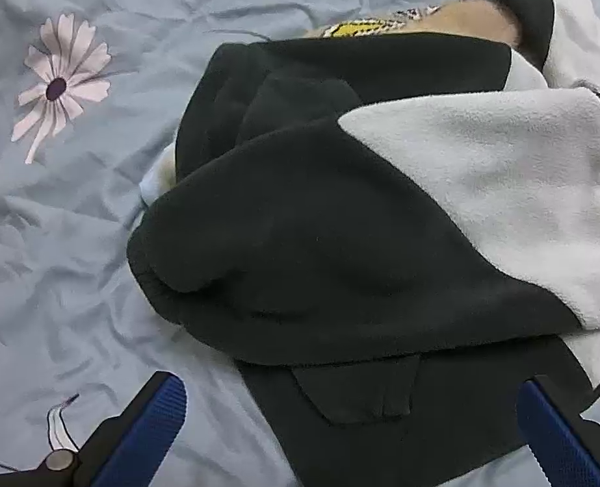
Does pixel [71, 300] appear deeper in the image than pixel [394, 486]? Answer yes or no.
Yes.
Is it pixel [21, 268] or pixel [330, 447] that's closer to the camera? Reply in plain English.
It's pixel [330, 447].
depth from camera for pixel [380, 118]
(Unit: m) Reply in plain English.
The depth is 0.188 metres.
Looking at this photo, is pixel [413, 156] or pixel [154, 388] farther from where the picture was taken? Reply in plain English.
My answer is pixel [413, 156].
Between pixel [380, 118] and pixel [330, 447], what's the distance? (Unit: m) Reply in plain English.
Close to 0.182 metres.
